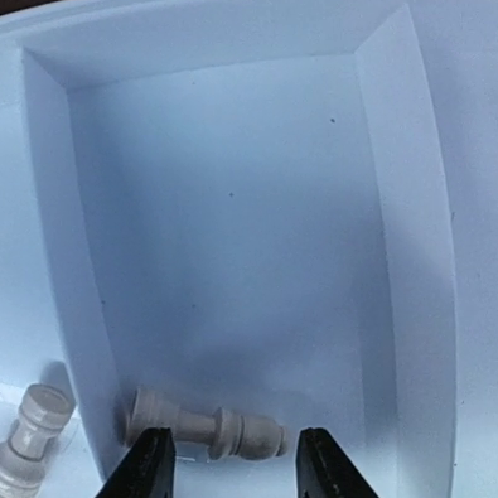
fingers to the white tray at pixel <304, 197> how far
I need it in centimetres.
It's 6.5 centimetres.
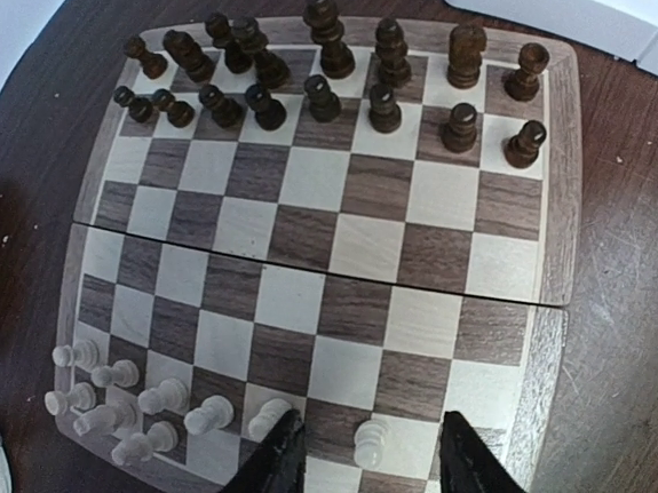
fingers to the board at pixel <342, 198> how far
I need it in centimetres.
It's 10.9 centimetres.
